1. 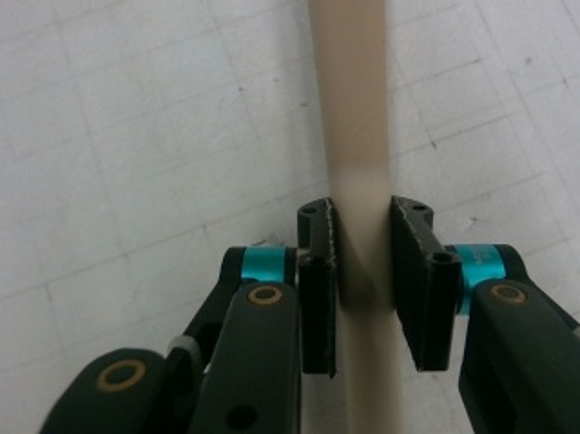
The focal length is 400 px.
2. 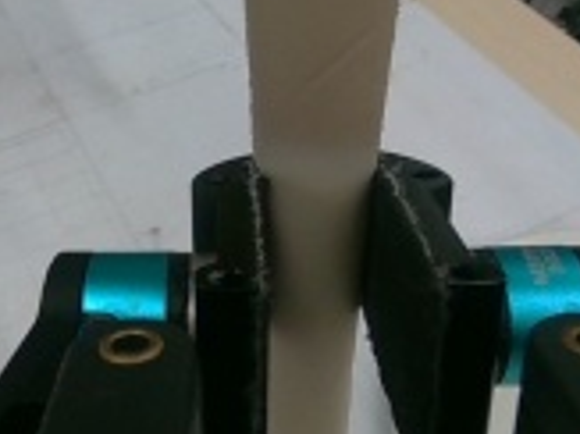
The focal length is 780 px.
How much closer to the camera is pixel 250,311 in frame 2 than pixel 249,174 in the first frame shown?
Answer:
1.9 in
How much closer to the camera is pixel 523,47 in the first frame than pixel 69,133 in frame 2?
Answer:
13.0 in
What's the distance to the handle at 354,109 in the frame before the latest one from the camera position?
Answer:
approximately 3.5 in
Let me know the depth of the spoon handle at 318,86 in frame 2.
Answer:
approximately 3.4 in
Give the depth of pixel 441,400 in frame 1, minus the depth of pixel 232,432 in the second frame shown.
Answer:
1.1 in
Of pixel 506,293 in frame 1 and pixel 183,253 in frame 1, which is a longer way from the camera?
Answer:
pixel 183,253 in frame 1
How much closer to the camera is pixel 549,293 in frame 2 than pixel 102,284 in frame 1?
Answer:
1.7 in
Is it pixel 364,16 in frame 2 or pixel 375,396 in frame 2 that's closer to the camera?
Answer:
pixel 364,16 in frame 2
